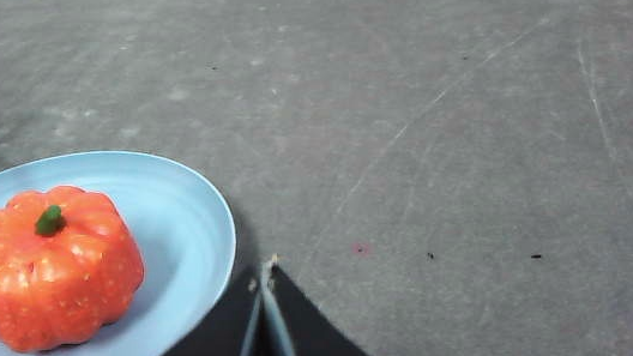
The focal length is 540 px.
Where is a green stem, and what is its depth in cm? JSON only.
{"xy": [49, 223], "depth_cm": 24.3}
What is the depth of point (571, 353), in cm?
23.6
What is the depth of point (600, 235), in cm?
28.9
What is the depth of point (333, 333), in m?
0.094
